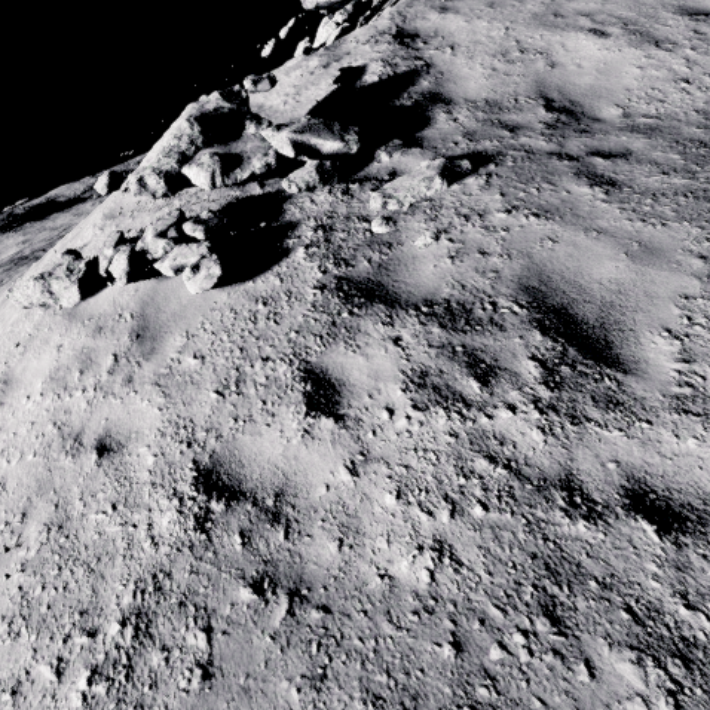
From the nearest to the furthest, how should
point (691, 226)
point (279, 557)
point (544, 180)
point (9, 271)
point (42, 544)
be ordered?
point (279, 557), point (42, 544), point (691, 226), point (544, 180), point (9, 271)

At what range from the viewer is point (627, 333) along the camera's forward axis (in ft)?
11.2

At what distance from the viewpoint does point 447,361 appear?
367 centimetres

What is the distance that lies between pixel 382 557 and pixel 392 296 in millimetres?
2387

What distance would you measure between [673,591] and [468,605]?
3.22 ft

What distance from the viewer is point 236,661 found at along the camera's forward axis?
2.46 metres

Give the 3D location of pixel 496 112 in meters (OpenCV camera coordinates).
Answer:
(1.87, -3.19, 6.67)

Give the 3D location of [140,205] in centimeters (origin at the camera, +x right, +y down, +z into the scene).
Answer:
(-334, -229, 751)

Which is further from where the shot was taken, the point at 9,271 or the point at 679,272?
the point at 9,271

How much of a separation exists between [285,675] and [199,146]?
6.12m

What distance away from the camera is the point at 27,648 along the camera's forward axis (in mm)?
2865

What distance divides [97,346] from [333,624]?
4.18 m

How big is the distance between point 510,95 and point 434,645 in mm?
6938

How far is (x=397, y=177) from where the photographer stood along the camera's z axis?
5.86m

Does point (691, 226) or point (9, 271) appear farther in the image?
point (9, 271)

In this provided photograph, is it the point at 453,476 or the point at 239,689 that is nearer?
the point at 239,689

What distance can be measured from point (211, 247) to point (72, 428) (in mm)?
2361

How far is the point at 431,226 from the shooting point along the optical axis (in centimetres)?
497

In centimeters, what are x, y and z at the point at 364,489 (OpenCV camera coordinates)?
(6, 90, 309)

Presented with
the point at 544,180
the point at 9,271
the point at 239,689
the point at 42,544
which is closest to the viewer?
the point at 239,689

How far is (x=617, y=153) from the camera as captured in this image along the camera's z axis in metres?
5.35

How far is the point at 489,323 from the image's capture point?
384cm

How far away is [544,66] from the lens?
7.15 m
